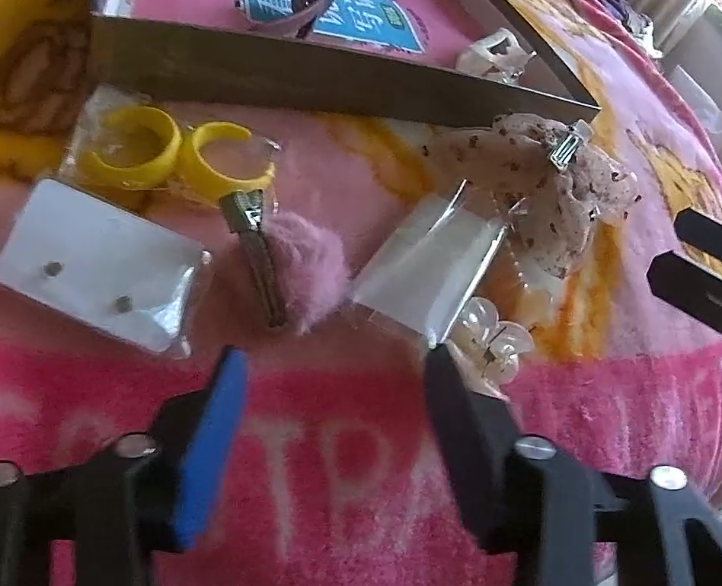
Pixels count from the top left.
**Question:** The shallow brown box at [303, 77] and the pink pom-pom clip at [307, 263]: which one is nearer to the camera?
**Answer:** The nearer one is the pink pom-pom clip.

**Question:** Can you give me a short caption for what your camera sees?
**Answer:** Hair clips and other small accessories are laid out on a pink and orange patterned blanket beside a shallow box.

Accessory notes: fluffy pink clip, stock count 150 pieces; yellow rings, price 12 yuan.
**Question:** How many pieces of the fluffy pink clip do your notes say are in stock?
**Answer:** The notes list 150 pieces of the fluffy pink clip in stock.

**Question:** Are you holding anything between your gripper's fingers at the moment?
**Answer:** No, nothing is gripped between my fingers.

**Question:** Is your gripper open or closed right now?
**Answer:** It's open.

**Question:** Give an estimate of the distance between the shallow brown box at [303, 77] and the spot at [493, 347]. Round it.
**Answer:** Roughly 0.14 m.

